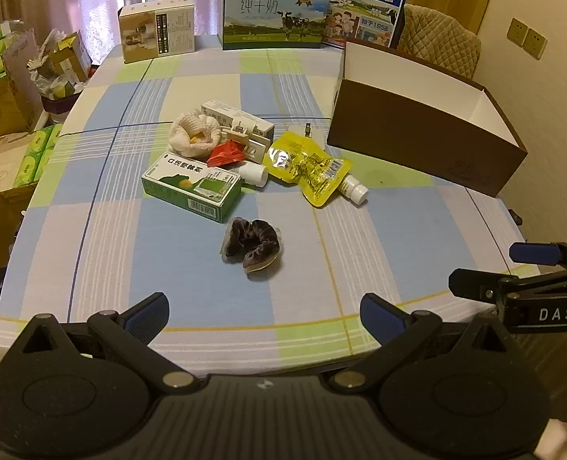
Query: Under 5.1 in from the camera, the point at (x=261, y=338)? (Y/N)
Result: N
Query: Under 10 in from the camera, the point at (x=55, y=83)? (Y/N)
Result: N
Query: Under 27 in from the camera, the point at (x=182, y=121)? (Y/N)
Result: Y
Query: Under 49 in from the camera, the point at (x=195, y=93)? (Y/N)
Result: Y
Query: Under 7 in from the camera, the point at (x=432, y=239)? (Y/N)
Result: N
